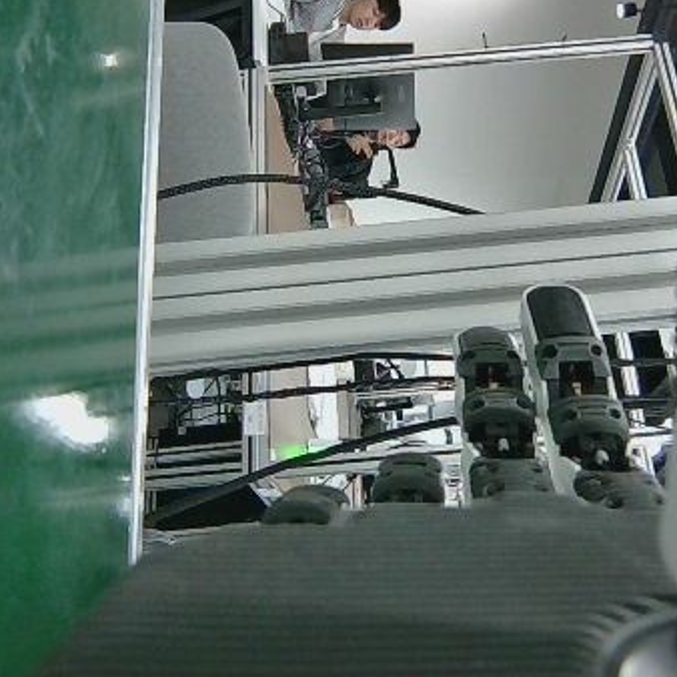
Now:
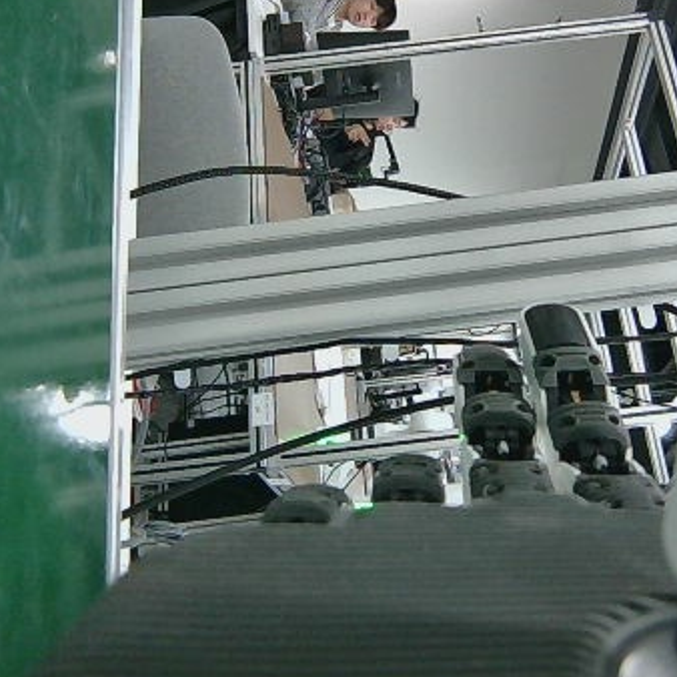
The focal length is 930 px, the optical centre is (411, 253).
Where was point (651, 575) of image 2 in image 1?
on the gripper
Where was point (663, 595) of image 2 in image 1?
on the gripper
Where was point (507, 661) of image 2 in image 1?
on the gripper
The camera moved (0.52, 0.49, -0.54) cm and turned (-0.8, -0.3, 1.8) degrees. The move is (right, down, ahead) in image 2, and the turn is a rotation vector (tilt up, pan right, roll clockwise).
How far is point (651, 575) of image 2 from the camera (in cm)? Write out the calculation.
In image 1: it moves with the camera, so can't triangulate
Depth ≈ 11.5 cm
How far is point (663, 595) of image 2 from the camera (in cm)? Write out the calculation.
In image 1: it moves with the camera, so can't triangulate
Depth ≈ 11.2 cm
